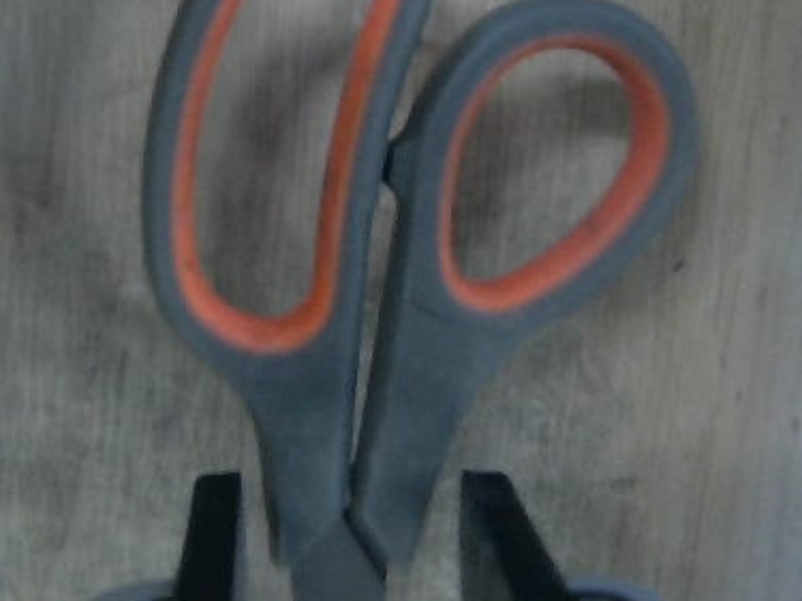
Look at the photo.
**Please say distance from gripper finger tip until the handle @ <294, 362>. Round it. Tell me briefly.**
From the end effector fingertips to the handle @ <294, 362> it is 3 cm.

